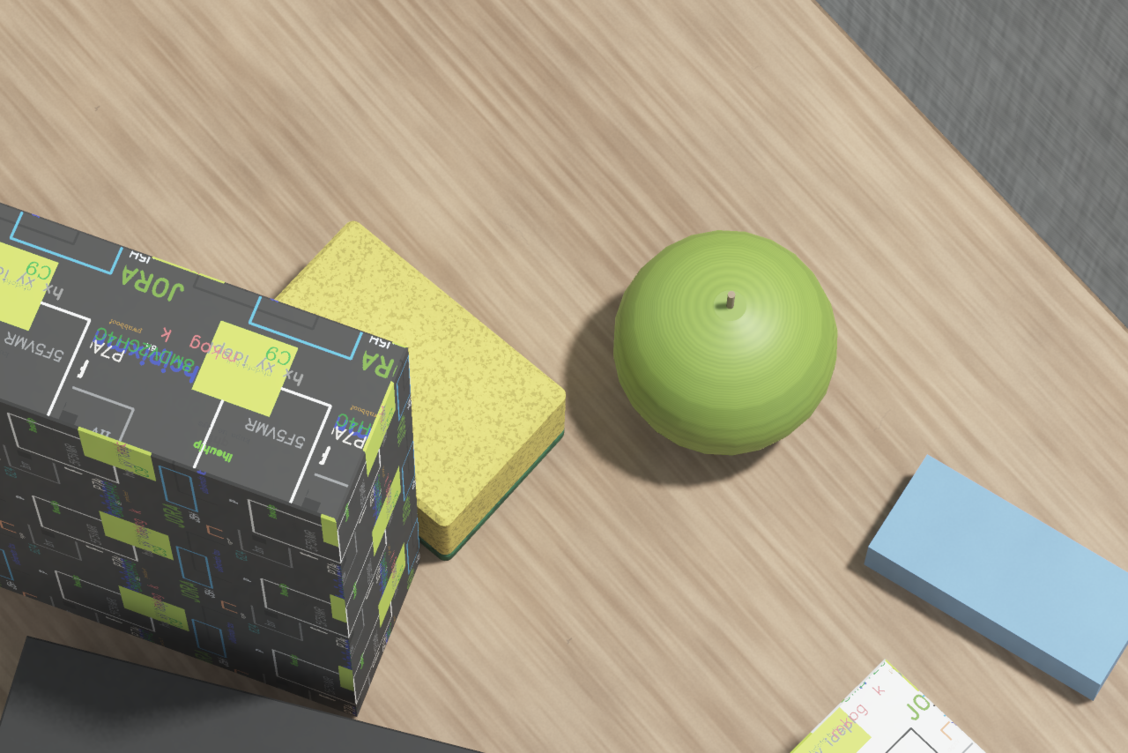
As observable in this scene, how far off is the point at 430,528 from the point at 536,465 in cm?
5.3

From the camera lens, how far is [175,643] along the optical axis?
1.519 meters

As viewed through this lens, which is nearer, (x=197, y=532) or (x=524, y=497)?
(x=197, y=532)

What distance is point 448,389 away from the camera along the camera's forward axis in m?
1.520

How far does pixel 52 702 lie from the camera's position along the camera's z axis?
147.6 centimetres

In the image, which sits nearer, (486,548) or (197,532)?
(197,532)

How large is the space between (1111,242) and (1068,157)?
50 millimetres

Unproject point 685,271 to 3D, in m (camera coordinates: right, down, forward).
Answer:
(0.040, -0.035, 1.509)

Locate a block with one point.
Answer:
(1005, 576)

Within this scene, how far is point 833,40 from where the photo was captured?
161.0cm

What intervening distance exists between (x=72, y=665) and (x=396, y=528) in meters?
0.118

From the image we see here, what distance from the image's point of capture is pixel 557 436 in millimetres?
1548

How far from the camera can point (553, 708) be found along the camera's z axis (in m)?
1.524

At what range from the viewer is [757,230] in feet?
5.199

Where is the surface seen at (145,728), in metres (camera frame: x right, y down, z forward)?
(-0.135, 0.114, 1.473)

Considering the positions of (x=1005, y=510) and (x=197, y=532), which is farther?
(x=1005, y=510)

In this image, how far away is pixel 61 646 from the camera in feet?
4.864
